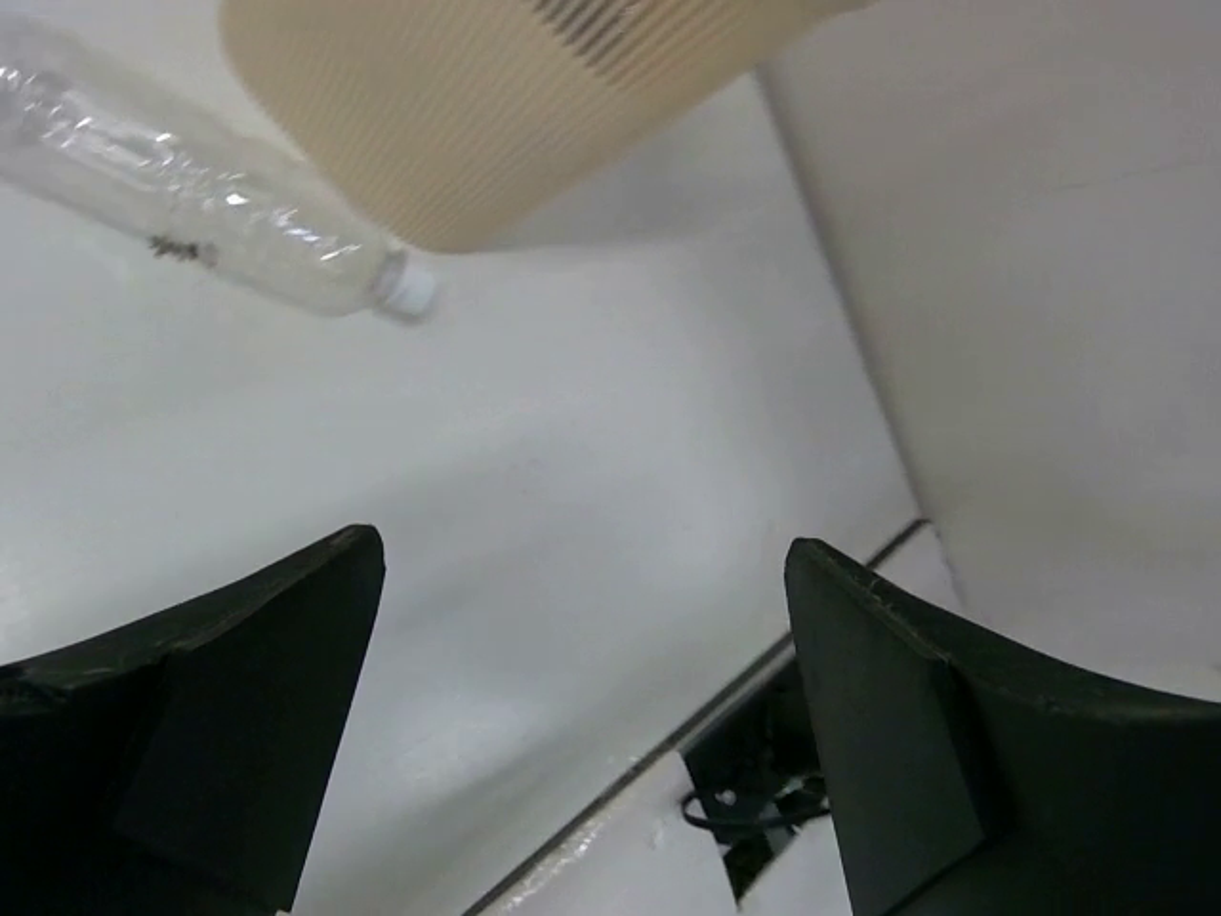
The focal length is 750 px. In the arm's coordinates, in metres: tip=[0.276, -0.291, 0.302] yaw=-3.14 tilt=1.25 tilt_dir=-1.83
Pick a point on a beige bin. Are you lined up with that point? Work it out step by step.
Beige bin: pixel (496, 105)
Going straight down, the gripper lands at: (240, 622)
Offset right in the image: about 0.042 m
Offset up in the image: about 0.221 m
Image right, in the arm's axes = (cos(yaw), sin(yaw)) = (cos(-3.14), sin(-3.14)) = (-1.000, -0.002)
Image up, in the arm's axes = (-sin(yaw), cos(yaw)) = (0.002, -1.000)
Move = offset right * image right + offset up * image up = 0.042 * (-1.000, -0.002) + 0.221 * (0.002, -1.000) = (-0.042, -0.221) m
Target = tip + move = (0.276, -0.291) + (-0.042, -0.221) = (0.234, -0.512) m
Distance to move = sqrt((-0.042)^2 + (-0.221)^2) = 0.225 m
Lined up (within 0.02 m)? 0.225 >= 0.02, so no
